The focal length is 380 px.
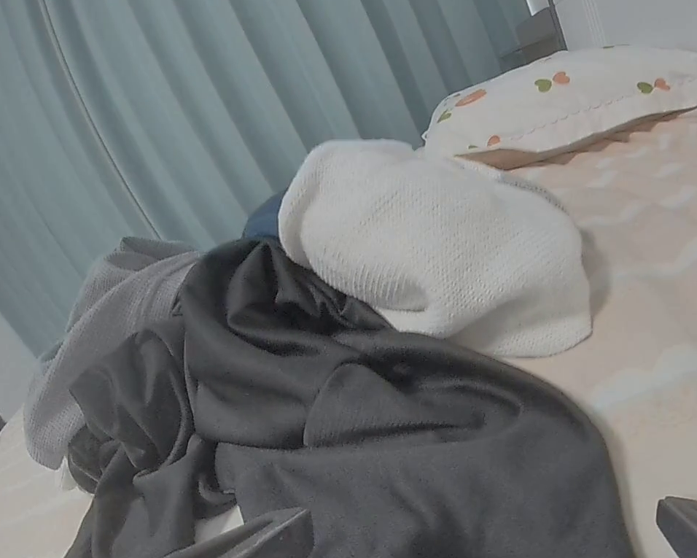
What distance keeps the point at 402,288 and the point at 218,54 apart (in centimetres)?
152.4

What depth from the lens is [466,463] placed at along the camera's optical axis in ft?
0.374

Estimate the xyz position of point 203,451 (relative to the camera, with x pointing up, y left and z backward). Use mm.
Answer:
(-97, 90, -214)

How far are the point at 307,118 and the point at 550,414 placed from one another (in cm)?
144.3

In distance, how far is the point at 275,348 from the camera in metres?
0.200

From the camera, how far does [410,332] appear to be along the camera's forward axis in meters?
0.175

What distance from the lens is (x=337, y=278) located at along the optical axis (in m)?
0.206

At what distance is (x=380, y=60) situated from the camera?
1.253 meters

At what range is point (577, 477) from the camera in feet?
0.293

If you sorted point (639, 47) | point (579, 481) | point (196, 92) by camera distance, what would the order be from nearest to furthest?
point (579, 481)
point (639, 47)
point (196, 92)

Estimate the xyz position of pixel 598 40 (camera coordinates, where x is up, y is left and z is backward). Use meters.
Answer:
(0.518, -0.469, -0.600)

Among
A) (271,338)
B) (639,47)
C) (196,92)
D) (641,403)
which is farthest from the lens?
(196,92)

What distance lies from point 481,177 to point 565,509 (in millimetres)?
171

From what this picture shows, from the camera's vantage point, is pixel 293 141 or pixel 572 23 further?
pixel 293 141

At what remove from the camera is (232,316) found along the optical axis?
0.700 ft

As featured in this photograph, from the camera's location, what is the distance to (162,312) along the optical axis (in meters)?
0.294

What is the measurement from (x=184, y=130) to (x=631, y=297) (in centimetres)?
168.0

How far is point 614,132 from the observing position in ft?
1.206

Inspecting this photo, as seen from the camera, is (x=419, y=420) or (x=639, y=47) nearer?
(x=419, y=420)

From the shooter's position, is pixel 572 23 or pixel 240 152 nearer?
pixel 572 23

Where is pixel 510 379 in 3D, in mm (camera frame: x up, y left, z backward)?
(-39, -61, -133)

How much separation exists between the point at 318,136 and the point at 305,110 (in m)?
0.108

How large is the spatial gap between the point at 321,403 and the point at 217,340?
74 mm
